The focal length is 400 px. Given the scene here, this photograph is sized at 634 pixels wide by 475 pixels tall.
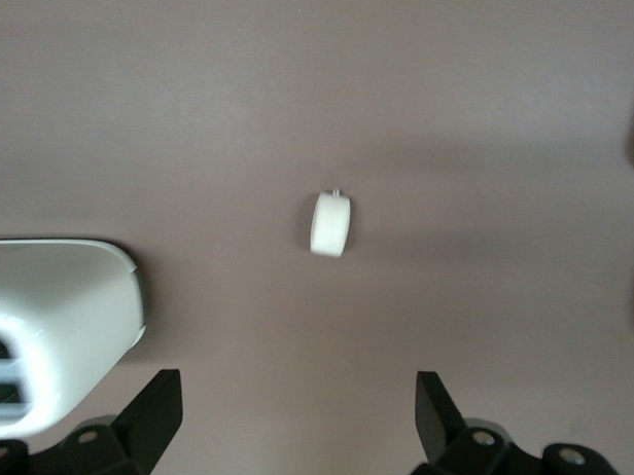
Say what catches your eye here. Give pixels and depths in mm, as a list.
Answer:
- bun [330, 223]: 408 mm

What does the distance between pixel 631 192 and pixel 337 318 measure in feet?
1.159

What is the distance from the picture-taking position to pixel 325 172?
0.424m

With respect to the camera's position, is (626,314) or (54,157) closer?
(54,157)

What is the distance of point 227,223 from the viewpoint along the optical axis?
439 millimetres

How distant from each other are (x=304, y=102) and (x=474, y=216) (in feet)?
0.723

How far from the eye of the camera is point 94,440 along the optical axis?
10.5 centimetres

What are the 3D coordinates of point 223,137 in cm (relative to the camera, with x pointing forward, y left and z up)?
(41.5, 9.6, 10.4)

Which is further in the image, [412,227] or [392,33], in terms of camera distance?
[412,227]

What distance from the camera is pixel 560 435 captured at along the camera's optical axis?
1.672 feet

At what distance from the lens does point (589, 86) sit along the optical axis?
400 millimetres

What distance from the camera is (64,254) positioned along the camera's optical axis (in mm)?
400

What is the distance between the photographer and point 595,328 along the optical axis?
470 mm

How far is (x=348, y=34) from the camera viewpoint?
38.9cm

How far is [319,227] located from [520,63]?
0.851ft

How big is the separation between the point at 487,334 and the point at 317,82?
34.8cm

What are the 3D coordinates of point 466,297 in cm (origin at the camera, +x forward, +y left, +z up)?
(46.0, -17.5, -7.0)

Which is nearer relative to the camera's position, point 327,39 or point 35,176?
point 327,39
